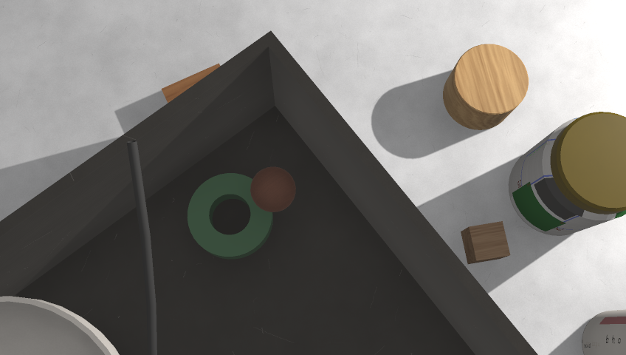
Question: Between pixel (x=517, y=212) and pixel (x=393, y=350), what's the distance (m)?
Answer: 0.148

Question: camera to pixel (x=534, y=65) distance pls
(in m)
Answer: 0.559

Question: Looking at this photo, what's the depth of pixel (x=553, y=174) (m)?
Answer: 0.444

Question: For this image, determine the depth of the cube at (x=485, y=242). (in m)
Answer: 0.496

